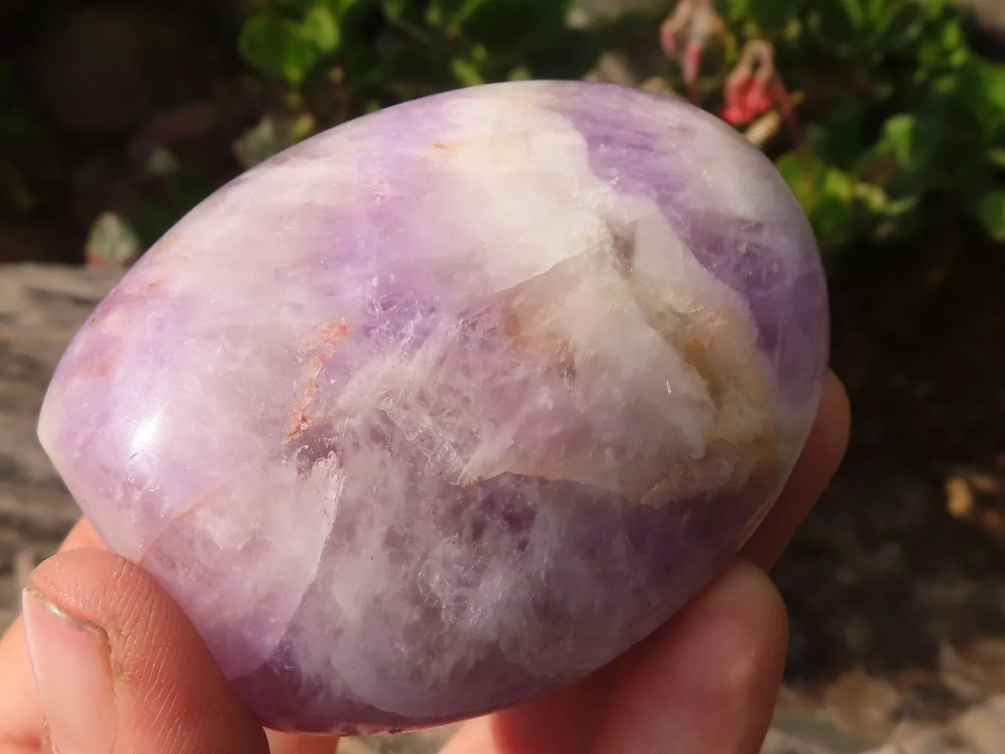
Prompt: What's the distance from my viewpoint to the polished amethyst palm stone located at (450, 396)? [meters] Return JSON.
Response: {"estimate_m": 0.148}

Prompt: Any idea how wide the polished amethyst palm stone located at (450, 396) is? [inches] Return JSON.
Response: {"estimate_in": 3.2}

